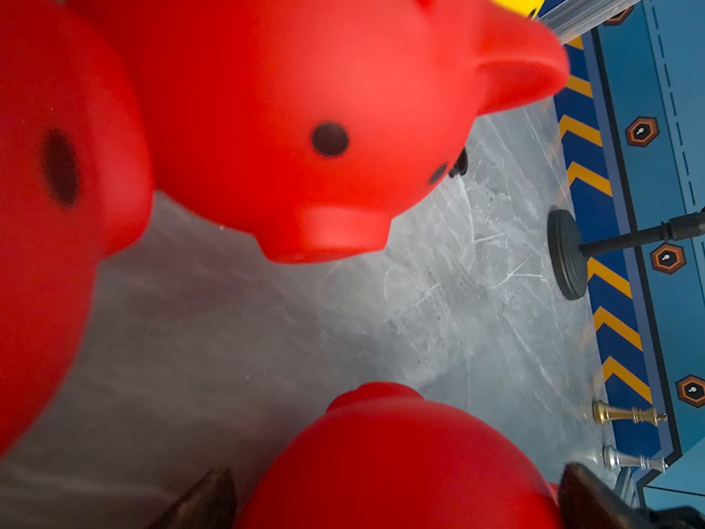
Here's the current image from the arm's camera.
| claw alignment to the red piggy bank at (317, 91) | 1 inch to the left, then 4 inches up |
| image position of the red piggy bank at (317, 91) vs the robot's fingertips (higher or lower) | higher |
